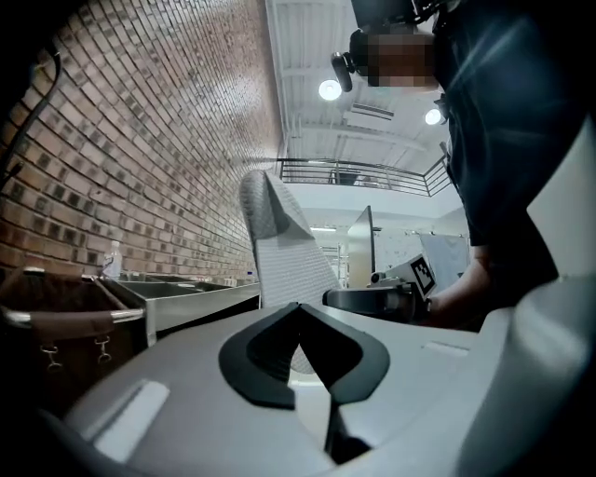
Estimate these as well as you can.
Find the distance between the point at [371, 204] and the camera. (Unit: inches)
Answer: 113.5
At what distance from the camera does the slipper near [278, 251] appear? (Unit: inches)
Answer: 6.4
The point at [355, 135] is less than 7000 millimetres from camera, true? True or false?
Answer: True
